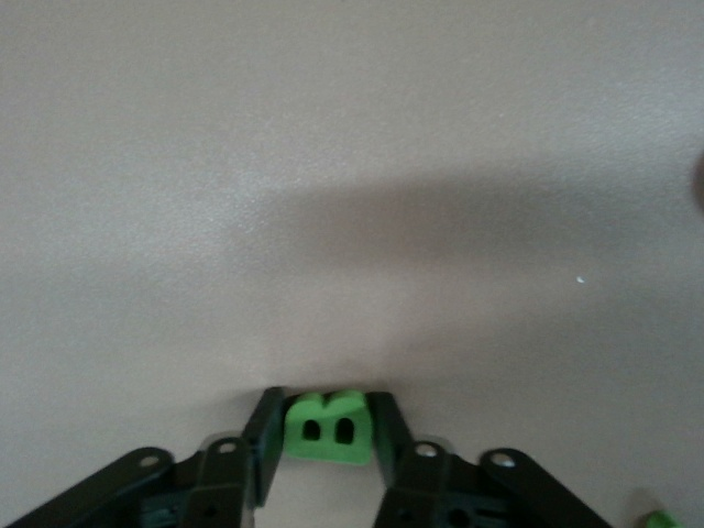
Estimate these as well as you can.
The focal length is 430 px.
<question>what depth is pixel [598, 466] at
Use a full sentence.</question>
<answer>Pixel [598, 466] lies at roughly 15.3 centimetres from the camera.</answer>
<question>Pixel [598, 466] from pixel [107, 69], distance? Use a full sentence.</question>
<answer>From pixel [598, 466] to pixel [107, 69] it is 22.3 centimetres.</answer>
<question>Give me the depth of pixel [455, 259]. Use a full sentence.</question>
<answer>The estimated depth of pixel [455, 259] from the camera is 14.7 centimetres.</answer>
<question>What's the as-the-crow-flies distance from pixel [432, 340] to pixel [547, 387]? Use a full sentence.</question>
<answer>Pixel [432, 340] and pixel [547, 387] sit about 4.4 centimetres from each other.</answer>
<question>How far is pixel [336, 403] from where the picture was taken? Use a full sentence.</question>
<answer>Measured from the camera, pixel [336, 403] is 14.9 centimetres away.</answer>
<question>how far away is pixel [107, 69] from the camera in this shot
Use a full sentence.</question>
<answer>Pixel [107, 69] is at a depth of 14.5 centimetres.</answer>
